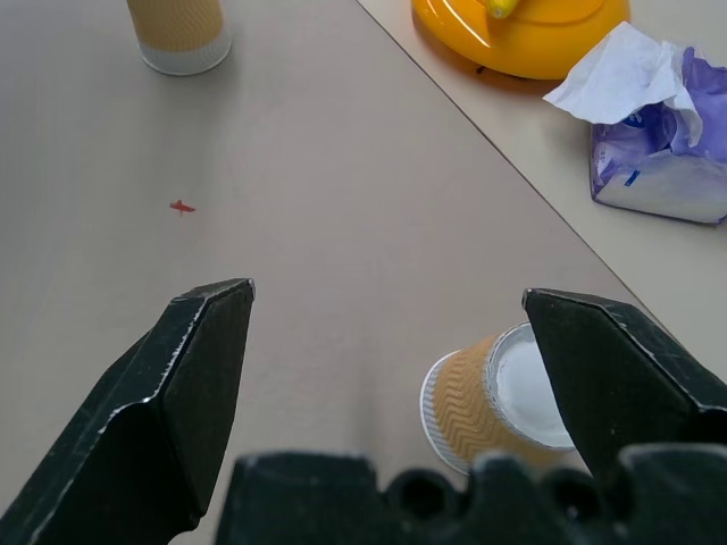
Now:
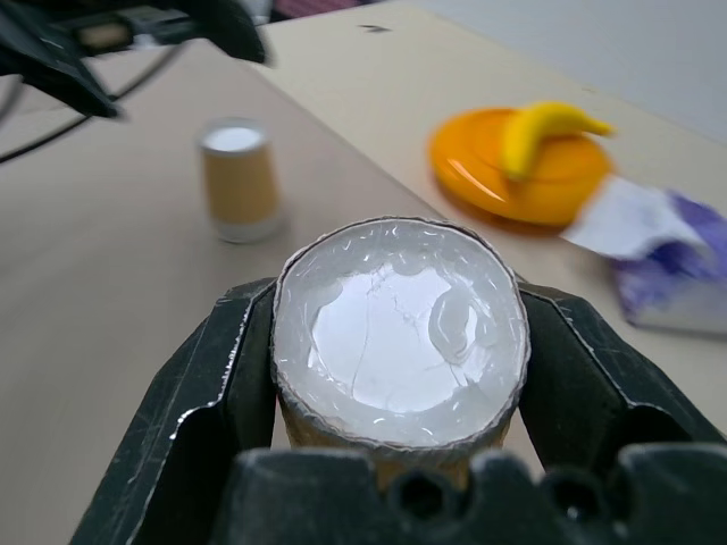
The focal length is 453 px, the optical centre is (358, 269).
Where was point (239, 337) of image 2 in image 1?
on the gripper
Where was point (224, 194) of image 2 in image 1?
[152, 11]
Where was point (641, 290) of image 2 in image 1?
[614, 162]
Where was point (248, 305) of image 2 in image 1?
on the gripper
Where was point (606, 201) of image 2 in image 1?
[604, 55]
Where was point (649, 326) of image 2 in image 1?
[615, 204]
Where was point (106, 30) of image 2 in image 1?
out of view
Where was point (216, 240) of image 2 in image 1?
[149, 70]
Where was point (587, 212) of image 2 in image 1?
[579, 68]
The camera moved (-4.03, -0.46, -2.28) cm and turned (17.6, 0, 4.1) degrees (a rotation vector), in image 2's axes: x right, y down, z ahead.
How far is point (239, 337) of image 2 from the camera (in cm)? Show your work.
Same point in image 1: it moves with the camera, so can't triangulate
Depth by eye: about 7.1 cm
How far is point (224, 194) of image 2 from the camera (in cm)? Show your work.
Same point in image 1: (152, 11)
Lens distortion: small
Corrected for the turn = (152, 11) rotated by (-17.6, 0, -4.1) degrees = (163, 185)
Parallax in x = 163 - 224 = -61 px
Pixels from centre = 163 - 358 = -195 px
Depth = (focal length * move right - pixels from centre * move ahead) / parallax = (453 * (-4.03) - (-195) * (-2.28)) / (-61) = (-1825.59 - 444.6) / (-61) = -2270.19 / (-61) = 37.2 cm
